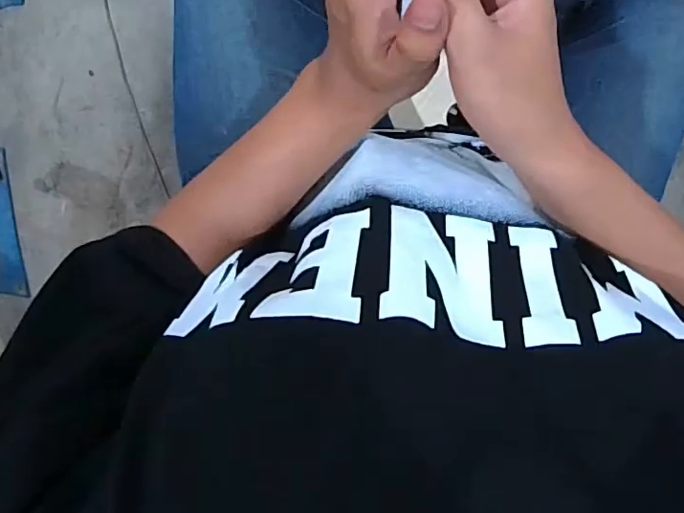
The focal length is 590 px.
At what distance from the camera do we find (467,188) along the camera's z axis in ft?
1.08

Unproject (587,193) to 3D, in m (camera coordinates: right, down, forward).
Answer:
(0.135, -0.032, 0.305)

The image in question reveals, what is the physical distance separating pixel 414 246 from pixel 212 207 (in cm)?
14.9

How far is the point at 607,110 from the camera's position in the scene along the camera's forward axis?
1.678ft

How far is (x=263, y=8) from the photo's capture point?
0.52 m

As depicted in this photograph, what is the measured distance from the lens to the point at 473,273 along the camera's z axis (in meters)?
0.28

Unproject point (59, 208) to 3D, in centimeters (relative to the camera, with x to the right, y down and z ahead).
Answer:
(-74.9, -9.4, 142.7)

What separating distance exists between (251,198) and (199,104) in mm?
208

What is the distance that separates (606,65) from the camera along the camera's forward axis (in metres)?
0.53

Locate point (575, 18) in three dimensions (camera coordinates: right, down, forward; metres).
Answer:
(0.282, -0.279, 0.624)

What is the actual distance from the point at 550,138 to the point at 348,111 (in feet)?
0.40

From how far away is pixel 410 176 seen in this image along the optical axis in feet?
1.09

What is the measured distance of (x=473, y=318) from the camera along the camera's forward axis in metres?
0.26

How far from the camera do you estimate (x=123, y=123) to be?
4.335 ft

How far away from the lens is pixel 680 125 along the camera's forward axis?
1.737 feet
